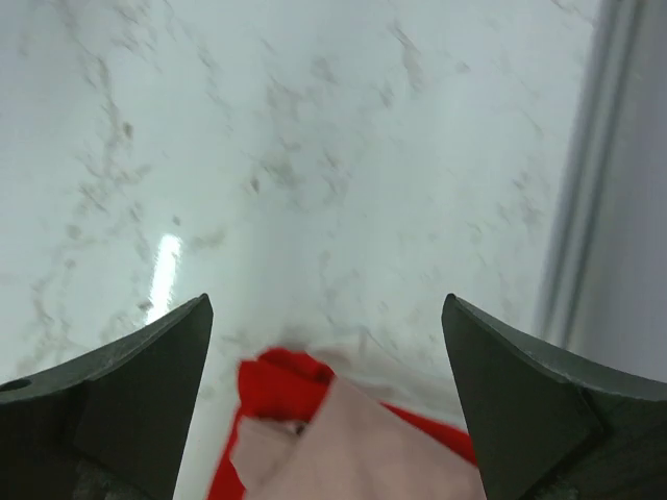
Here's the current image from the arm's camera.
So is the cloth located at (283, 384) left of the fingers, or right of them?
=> left
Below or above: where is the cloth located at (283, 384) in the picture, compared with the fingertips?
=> below
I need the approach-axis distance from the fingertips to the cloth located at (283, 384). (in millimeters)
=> 45 millimetres
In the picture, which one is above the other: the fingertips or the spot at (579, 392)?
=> the fingertips
